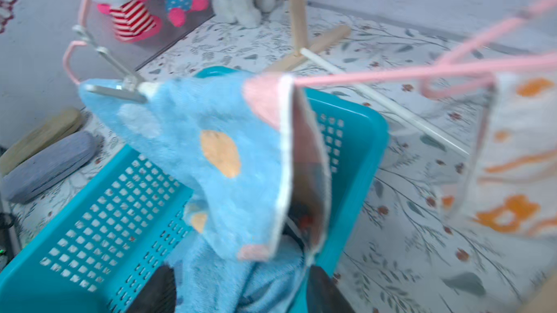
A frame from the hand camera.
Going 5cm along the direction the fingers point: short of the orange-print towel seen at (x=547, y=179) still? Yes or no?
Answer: Yes.
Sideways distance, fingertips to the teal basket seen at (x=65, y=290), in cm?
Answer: 19.5cm left, more or less.
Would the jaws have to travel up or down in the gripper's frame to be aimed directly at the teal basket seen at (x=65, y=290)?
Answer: The gripper should go down.
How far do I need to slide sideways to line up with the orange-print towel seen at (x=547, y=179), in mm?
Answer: Probably 217mm right.
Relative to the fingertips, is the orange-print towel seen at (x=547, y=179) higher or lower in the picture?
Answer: In the picture, the orange-print towel seen at (x=547, y=179) appears higher than the fingertips.
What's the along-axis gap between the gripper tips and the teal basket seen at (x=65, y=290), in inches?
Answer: That'd be 5.1in.
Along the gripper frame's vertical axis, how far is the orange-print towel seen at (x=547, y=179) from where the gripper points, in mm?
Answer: You'd move 29mm down.
